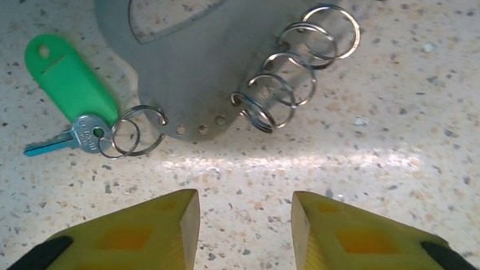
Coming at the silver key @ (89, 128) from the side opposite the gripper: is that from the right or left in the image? Left.
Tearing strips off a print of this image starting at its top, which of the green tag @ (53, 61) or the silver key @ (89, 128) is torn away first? The green tag.
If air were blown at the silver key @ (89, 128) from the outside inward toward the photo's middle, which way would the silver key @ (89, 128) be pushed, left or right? Right.
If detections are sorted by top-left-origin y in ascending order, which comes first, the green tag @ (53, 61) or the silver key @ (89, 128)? The green tag.
